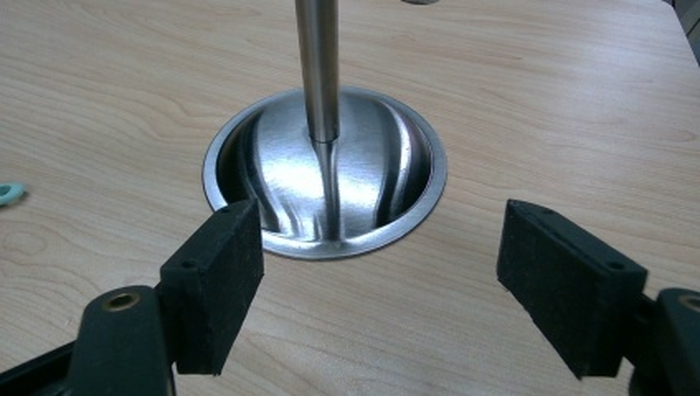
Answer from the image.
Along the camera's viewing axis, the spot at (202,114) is 252 mm out.
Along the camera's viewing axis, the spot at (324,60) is 168 mm out.
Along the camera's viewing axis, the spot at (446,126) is 242 mm out.
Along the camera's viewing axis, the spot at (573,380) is 142 mm out.
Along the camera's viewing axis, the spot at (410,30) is 329 mm out.
